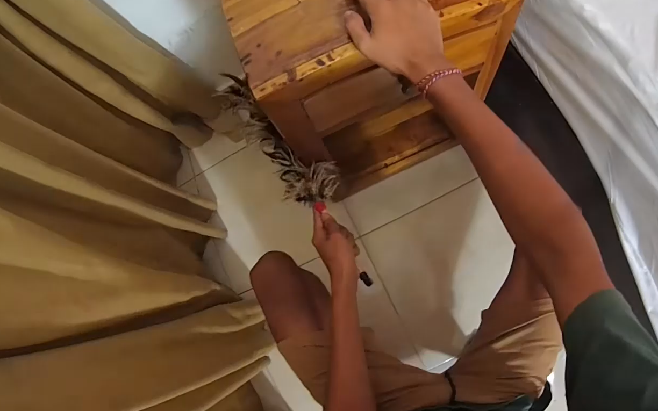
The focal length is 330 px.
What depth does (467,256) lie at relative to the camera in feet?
2.641

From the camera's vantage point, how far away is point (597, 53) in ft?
1.090

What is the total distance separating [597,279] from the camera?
216 millimetres

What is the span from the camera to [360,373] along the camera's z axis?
45.3cm

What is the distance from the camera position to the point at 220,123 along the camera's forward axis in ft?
3.253

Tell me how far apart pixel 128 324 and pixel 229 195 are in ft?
1.888

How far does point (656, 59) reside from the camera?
26.5 centimetres

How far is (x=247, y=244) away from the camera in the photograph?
0.909 m

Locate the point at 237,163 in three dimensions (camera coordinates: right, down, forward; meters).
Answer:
(-0.280, -0.127, 0.977)

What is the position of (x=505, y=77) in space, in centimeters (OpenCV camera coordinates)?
(39.5, -29.5, 63.4)

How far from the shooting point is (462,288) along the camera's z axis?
2.580ft

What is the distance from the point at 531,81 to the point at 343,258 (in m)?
0.504

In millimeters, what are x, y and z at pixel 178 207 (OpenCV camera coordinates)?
(-372, 6, 755)

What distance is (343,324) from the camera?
0.478m
